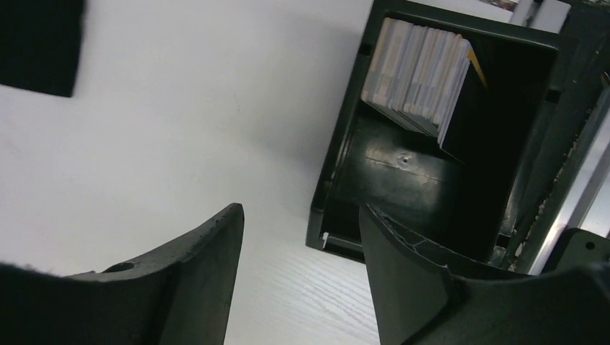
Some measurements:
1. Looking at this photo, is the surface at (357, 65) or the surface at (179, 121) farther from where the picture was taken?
The surface at (179, 121).
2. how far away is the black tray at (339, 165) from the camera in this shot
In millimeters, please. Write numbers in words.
Two hundred nine millimetres.
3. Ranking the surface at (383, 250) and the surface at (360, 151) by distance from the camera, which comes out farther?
The surface at (360, 151).
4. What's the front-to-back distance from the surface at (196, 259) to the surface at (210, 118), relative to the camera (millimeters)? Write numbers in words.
Two hundred seven millimetres.
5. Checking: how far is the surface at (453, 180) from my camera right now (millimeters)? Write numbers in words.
Two hundred sixty-one millimetres.
